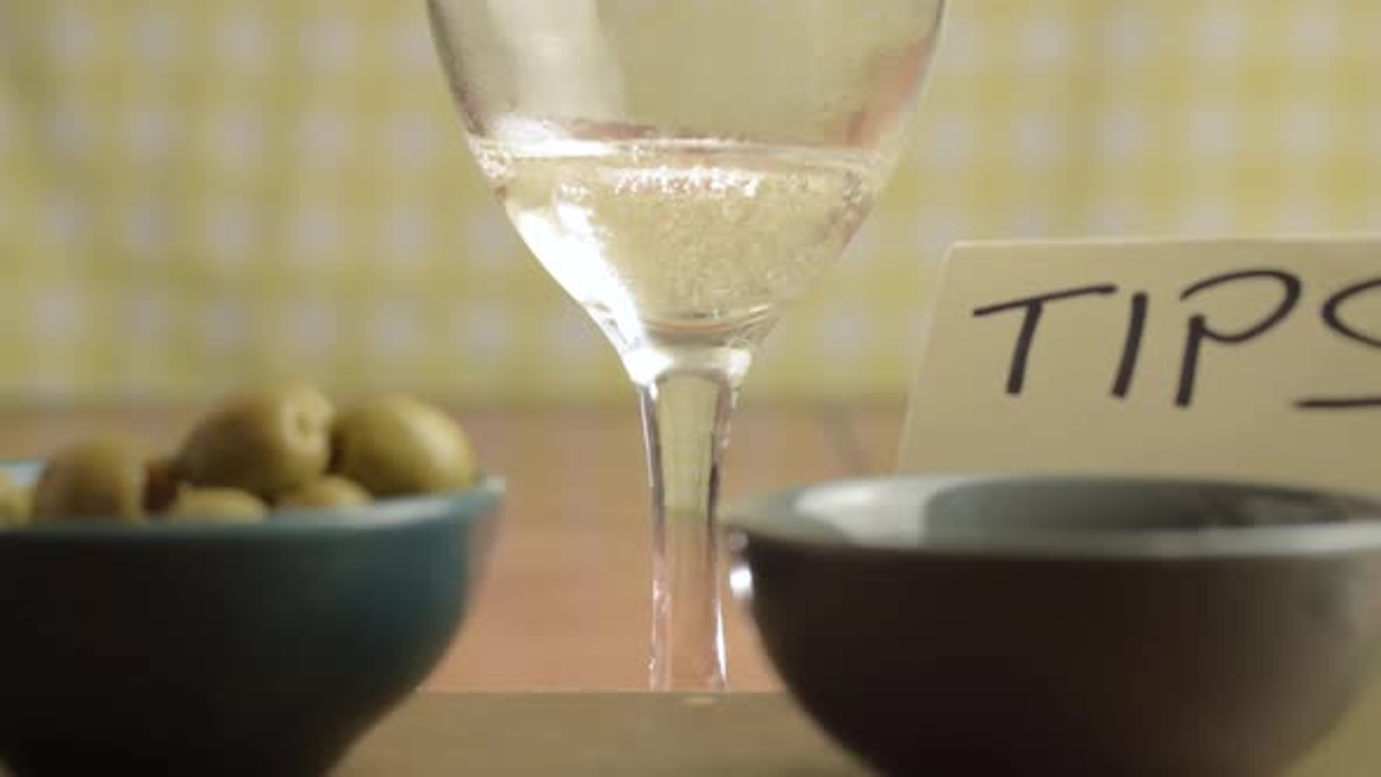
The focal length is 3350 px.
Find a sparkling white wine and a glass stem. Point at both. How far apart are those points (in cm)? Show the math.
Sparkling white wine: at (679, 221), depth ~ 53.6 cm
Glass stem: at (686, 525), depth ~ 54.5 cm
Difference across the image ~ 4.9 cm
Depth difference = 54.5 - 53.6 = 0.9 cm
Straight-line distance = sqrt(difference across the image**2 + depth difference**2) = sqrt(4.9**2 + 0.9**2) = 5.0 cm
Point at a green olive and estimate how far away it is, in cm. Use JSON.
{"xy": [260, 441], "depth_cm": 41.5}
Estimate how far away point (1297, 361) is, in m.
0.53
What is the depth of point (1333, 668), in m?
0.40
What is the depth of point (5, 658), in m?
0.40
